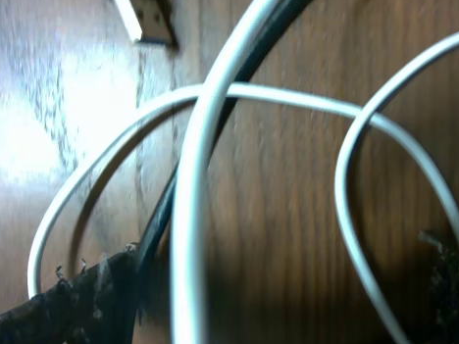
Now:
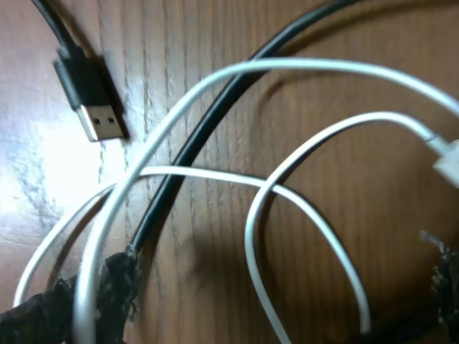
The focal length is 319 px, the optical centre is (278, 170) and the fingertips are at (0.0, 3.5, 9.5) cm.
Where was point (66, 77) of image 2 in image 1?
out of view
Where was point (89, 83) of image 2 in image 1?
out of view
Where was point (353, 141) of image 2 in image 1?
out of view
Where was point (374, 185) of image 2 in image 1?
out of view
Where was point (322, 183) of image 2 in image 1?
[429, 113]
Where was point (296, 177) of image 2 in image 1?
[398, 105]
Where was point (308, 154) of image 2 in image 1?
[416, 75]
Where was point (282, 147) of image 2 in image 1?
[382, 64]
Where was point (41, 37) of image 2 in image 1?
out of view
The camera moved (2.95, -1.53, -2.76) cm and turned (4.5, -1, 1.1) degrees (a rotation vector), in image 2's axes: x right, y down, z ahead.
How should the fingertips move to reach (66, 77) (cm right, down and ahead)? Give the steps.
Match in image 1: out of view, so can't triangulate
Depth by eye ≈ 10.7 cm
Right of the camera = (x - centre x) × depth / focal length = (66 - 278) × 10.7 / 319 = -7.1 cm
Down from the camera = (y - centre y) × depth / focal length = (77 - 170) × 10.7 / 319 = -3.1 cm
From the fingertips = (right, down, depth) - fingertips = (-7.1, -3.1, 10.7) - (0.0, 3.5, 9.5) = (-7.1, -6.6, 1.2) cm
Between the fingers? no
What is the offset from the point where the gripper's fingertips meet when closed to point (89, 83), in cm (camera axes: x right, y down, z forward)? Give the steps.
Match in image 1: out of view, so can't triangulate
Depth by eye ≈ 11.3 cm
Right of the camera = (x - centre x) × depth / focal length = (89 - 278) × 11.3 / 319 = -6.7 cm
Down from the camera = (y - centre y) × depth / focal length = (83 - 170) × 11.3 / 319 = -3.1 cm
From the fingertips = (right, down, depth) - fingertips = (-6.7, -3.1, 11.3) - (0.0, 3.5, 9.5) = (-6.7, -6.6, 1.8) cm
Between the fingers? no
